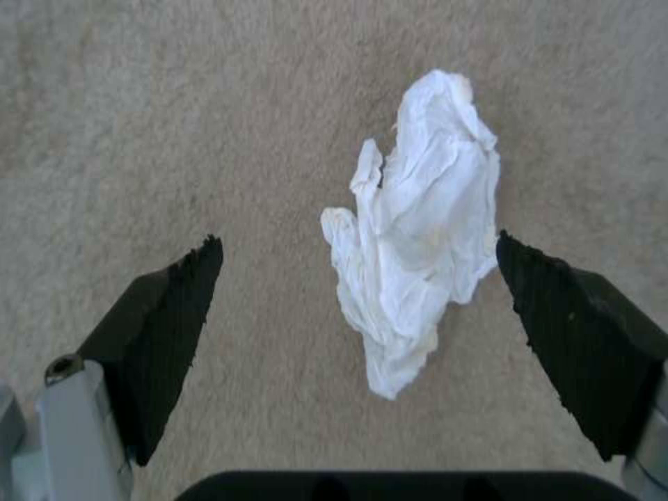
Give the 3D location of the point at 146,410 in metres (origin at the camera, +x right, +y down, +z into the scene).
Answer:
(-0.042, 0.028, 0.076)

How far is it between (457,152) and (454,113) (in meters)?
0.018

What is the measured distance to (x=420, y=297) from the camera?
17.1cm

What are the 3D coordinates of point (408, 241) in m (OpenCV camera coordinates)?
(0.041, -0.003, 0.173)

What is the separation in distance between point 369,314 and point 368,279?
0.044 ft

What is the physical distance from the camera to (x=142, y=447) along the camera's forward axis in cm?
7.6

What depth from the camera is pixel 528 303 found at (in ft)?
0.344

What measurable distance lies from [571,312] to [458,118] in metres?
0.108

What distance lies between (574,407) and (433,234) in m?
0.097

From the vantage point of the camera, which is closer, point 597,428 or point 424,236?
point 597,428

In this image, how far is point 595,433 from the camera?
0.263ft

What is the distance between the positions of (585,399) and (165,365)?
10.6cm

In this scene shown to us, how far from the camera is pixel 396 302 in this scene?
16.8 centimetres

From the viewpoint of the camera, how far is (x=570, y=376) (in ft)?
0.286

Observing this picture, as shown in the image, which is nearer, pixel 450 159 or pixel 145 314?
pixel 145 314

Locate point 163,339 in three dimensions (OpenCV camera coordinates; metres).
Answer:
(-0.042, 0.017, 0.084)

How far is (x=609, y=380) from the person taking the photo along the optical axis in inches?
3.00

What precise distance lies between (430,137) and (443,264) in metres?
0.051

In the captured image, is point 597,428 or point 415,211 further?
point 415,211

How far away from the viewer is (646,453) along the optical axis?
2.73 inches

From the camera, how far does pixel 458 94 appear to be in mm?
175
